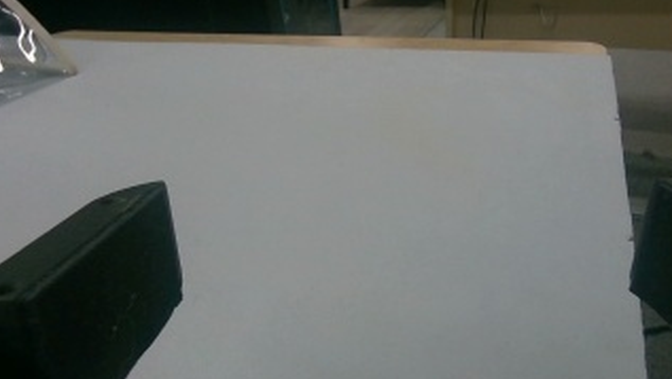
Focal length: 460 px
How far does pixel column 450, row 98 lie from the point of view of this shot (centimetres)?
34.9 cm.
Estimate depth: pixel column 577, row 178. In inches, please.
9.6 in.
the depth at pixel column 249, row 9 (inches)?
65.6 in.
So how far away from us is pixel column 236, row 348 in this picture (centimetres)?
18.5 cm.
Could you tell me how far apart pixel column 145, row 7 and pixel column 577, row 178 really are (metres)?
1.597 m.
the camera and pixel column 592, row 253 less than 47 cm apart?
Yes.
